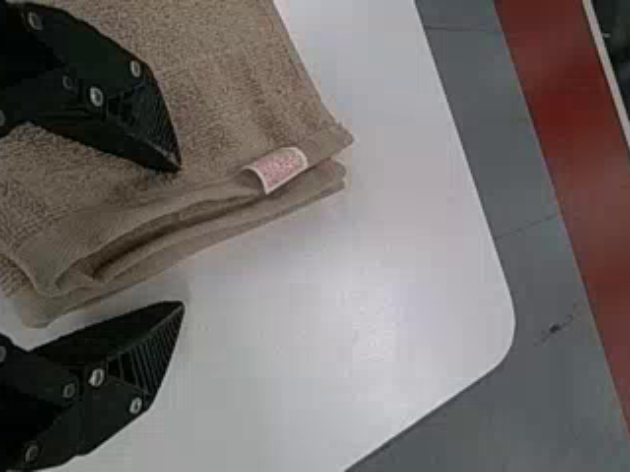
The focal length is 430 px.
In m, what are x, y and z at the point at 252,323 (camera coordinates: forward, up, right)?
(0.221, -0.045, -0.032)

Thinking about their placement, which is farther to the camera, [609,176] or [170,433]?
[609,176]

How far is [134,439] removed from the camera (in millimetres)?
188

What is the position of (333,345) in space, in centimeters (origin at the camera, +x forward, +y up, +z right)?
(24.1, -6.1, 1.1)

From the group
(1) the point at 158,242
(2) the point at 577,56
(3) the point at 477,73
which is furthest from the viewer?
(2) the point at 577,56

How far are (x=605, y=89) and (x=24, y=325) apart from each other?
2.786 metres

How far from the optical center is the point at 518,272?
5.203 ft

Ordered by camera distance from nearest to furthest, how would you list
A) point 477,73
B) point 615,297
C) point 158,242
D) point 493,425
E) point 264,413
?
point 158,242, point 264,413, point 493,425, point 477,73, point 615,297

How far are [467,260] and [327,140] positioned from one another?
137 millimetres

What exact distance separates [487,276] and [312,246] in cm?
14.6

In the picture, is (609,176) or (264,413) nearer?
(264,413)

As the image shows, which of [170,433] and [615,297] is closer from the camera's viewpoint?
[170,433]

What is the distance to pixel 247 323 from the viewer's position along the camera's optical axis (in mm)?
220

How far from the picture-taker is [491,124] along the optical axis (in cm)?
165.9

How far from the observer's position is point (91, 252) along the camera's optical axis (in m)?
0.174

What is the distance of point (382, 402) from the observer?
0.249 m

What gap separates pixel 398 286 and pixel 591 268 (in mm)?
1968

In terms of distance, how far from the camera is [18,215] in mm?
169

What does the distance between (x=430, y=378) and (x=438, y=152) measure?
15.7 cm

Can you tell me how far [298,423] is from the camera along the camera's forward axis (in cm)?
22.3

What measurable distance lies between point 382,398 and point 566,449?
5.752 feet

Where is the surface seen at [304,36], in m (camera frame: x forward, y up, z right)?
(0.268, 0.126, -0.007)

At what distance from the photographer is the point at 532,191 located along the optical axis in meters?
1.716
